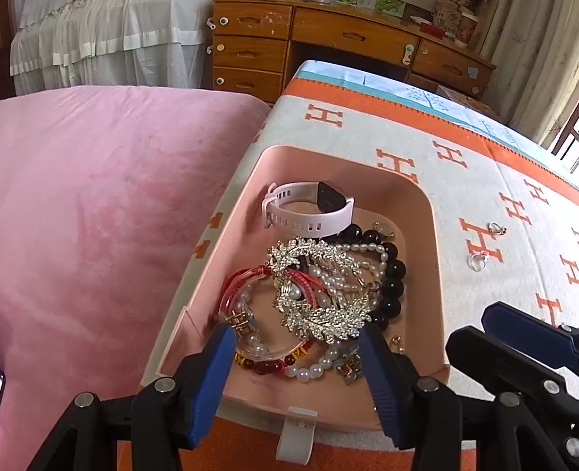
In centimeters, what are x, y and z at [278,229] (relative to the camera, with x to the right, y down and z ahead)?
(-0.7, -0.4, 19.2)

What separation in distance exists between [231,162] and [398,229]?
0.330 m

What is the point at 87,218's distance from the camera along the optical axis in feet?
1.203

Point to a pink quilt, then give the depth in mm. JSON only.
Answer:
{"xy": [69, 198], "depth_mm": 386}

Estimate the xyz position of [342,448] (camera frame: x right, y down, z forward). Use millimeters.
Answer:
(29, 119, 128)

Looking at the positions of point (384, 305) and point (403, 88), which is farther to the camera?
point (403, 88)

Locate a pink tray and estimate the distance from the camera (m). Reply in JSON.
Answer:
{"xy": [427, 216], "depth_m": 0.188}

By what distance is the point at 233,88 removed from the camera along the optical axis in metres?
1.222

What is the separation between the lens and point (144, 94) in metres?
0.614

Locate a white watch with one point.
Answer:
[305,210]

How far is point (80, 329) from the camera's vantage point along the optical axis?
0.267 m

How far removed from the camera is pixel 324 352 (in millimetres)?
160

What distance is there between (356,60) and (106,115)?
96.4cm

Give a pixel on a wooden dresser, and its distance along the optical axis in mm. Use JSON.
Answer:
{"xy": [343, 47], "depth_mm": 972}

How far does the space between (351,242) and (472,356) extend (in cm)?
12.9

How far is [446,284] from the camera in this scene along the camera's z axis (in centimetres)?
20.4

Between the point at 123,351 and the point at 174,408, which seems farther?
the point at 123,351

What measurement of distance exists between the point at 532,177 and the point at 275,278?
471mm

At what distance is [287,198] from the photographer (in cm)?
23.3

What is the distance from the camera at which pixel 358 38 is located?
928 millimetres

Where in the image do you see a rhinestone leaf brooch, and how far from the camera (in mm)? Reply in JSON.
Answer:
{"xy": [324, 293], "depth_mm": 179}

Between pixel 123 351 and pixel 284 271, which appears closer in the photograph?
pixel 284 271
